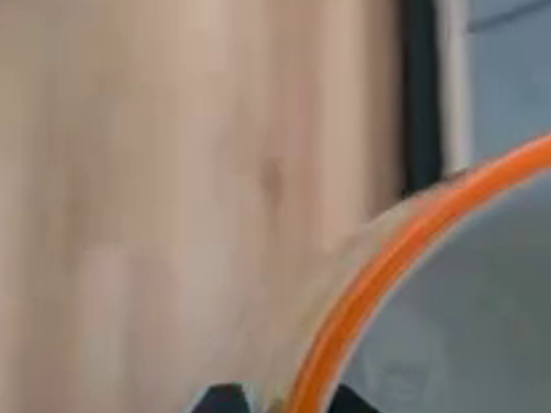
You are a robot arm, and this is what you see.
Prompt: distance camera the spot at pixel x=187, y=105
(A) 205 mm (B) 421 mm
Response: B

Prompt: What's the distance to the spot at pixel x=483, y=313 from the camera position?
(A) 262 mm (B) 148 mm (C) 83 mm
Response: B

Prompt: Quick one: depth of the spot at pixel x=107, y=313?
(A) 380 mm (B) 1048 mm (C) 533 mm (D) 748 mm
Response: A

